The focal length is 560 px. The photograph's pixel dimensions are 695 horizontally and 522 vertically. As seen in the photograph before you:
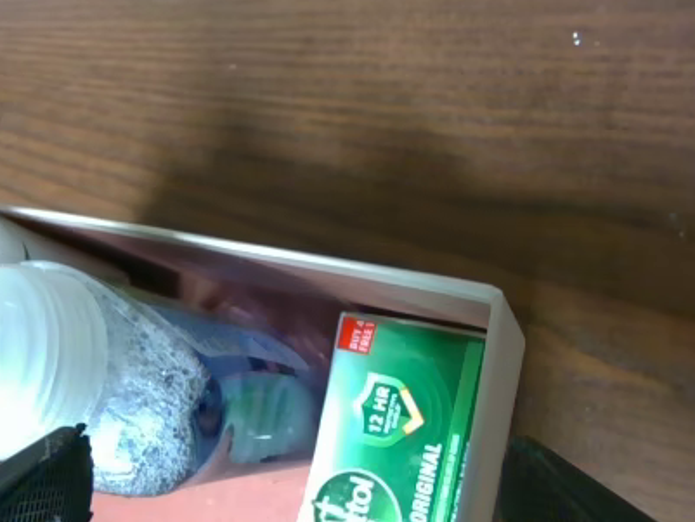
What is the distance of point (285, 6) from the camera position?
267mm

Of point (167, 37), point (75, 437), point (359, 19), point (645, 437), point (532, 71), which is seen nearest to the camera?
point (75, 437)

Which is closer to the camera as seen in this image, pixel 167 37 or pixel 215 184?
pixel 215 184

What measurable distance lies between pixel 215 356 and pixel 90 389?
1.36 inches

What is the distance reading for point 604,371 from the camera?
18.5 cm

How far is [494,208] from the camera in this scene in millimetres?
209

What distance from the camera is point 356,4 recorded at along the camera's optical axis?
0.25m

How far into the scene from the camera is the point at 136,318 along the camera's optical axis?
125 millimetres

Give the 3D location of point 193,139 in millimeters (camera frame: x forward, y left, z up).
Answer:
(266, 75, 59)

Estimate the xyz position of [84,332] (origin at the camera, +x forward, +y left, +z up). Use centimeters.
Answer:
(11.3, 5.5, -1.5)

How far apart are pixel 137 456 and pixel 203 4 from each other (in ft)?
0.81

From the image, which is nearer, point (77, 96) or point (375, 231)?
point (375, 231)

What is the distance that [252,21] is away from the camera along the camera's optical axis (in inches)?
10.67

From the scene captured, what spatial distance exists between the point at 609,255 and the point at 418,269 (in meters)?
0.06

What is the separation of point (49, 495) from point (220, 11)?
0.854ft

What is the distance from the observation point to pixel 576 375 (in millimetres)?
187

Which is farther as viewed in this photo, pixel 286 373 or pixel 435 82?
pixel 435 82

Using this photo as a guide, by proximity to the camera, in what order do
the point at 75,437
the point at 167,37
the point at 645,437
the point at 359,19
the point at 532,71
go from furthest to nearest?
the point at 167,37 → the point at 359,19 → the point at 532,71 → the point at 645,437 → the point at 75,437

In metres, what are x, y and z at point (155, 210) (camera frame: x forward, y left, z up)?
(0.264, 0.093, 0.024)

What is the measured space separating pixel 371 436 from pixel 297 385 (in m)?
0.03

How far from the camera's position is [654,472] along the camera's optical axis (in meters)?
0.17

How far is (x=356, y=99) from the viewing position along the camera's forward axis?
24.0cm

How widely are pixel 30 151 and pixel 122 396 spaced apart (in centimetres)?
25.3
